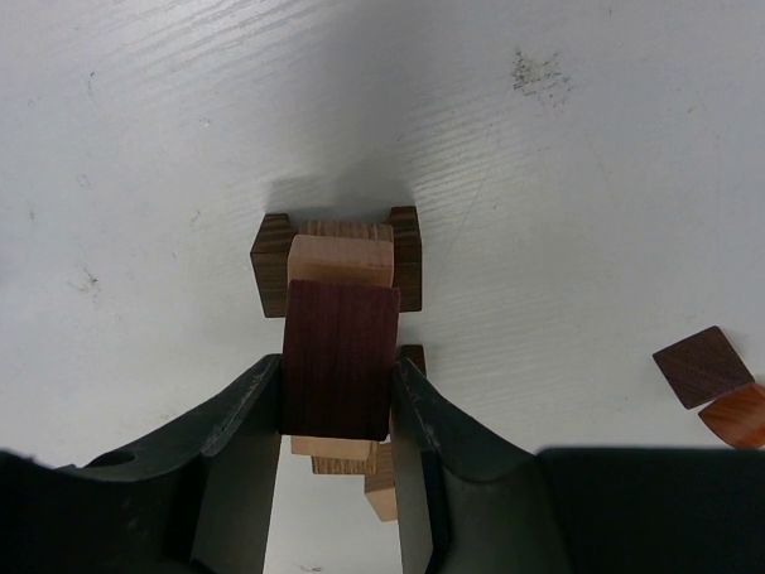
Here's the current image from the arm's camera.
From the camera's view, to catch the dark red block at x=340, y=343 before it topples sideways into the reddish-brown block at x=702, y=366, put the support on its right or left side? Answer: right
Seen by the camera, which item is not farther right, the reddish-brown block at x=702, y=366 or the dark red block at x=340, y=343? Answer: the dark red block
Would it be correct to say the dark red block at x=340, y=343 sits farther from the lens than the reddish-brown block at x=702, y=366? Answer: no
